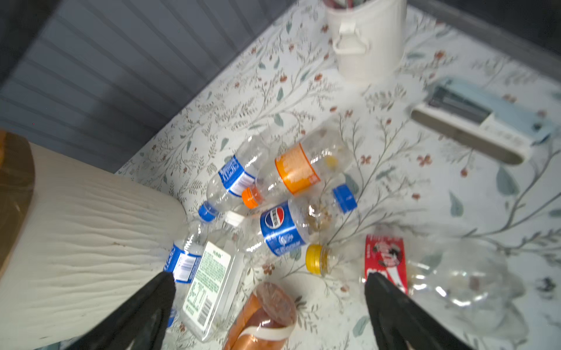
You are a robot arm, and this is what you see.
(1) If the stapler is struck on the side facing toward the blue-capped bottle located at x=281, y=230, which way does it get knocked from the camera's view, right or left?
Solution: Right
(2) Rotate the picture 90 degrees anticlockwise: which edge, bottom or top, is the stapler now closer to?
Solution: Top
